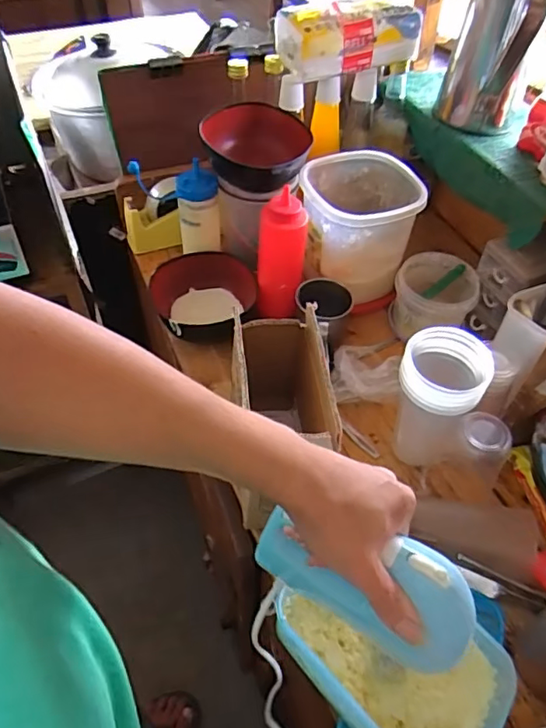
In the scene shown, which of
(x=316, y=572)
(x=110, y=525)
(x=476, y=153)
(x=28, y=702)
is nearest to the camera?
(x=28, y=702)

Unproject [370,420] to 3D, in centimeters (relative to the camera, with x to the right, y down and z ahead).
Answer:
(13.2, 7.5, 72.3)

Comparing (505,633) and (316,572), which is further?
(505,633)

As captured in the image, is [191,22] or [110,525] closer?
[110,525]

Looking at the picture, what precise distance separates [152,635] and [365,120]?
4.030 feet

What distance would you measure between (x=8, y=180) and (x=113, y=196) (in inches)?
20.51

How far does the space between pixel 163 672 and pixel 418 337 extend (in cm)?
110.0

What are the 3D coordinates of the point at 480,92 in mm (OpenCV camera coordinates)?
(310, -405, 778)

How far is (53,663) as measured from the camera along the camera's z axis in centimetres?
29.7

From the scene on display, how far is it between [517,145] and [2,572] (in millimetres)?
828

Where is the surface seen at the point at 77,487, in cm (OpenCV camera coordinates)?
(-58.3, 36.6, 164.9)

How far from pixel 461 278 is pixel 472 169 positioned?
169mm

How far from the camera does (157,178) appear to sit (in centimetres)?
92.0

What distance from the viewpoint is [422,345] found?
0.602 metres

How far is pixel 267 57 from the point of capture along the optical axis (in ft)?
2.658

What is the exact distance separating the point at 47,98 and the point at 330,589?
112.9cm

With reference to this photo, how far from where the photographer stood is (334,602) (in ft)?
1.409

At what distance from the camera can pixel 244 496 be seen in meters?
0.619

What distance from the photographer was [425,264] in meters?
0.829

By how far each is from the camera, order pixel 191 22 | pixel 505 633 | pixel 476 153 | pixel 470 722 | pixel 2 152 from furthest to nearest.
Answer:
1. pixel 191 22
2. pixel 2 152
3. pixel 476 153
4. pixel 505 633
5. pixel 470 722

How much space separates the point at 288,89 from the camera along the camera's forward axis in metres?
0.796

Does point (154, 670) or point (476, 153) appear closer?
point (476, 153)

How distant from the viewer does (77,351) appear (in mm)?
318
